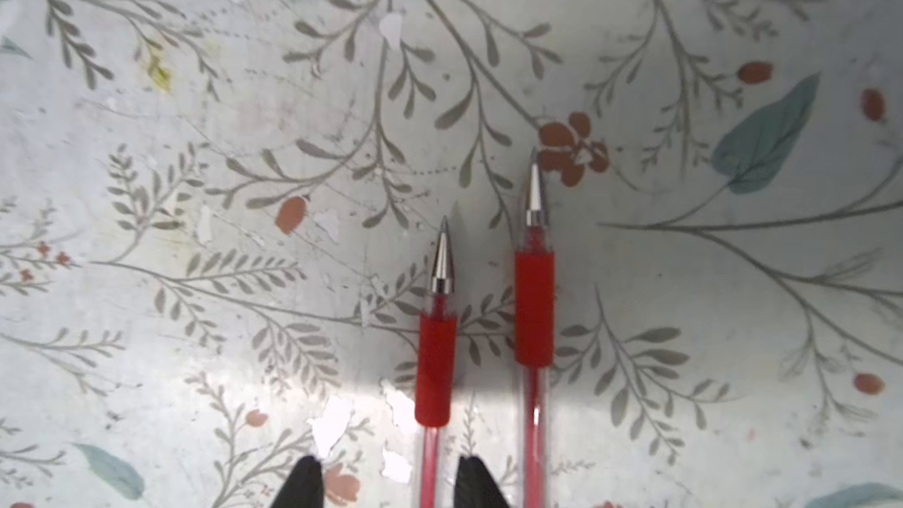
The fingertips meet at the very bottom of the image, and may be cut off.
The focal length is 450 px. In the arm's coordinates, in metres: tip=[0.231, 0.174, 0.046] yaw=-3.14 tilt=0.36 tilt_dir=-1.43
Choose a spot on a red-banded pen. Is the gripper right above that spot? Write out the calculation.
Red-banded pen: pixel (433, 362)
Where the gripper would land: (405, 392)
Error right in the image ≈ 0.008 m
Error up in the image ≈ 0.012 m
Image right, in the arm's axes = (cos(yaw), sin(yaw)) = (cos(-3.14), sin(-3.14)) = (-1.000, -0.002)
Image up, in the arm's axes = (-sin(yaw), cos(yaw)) = (0.002, -1.000)
Move = error right × image right + error up × image up = 0.008 × (-1.000, -0.002) + 0.012 × (0.002, -1.000) = (-0.008, -0.012) m
New position = tip + move = (0.231, 0.174) + (-0.008, -0.012) = (0.223, 0.162) m
Distance to move = √((-0.008)² + (-0.012)²) = 0.014 m
Lined up (within 0.02 m)? 0.014 < 0.02, so yes
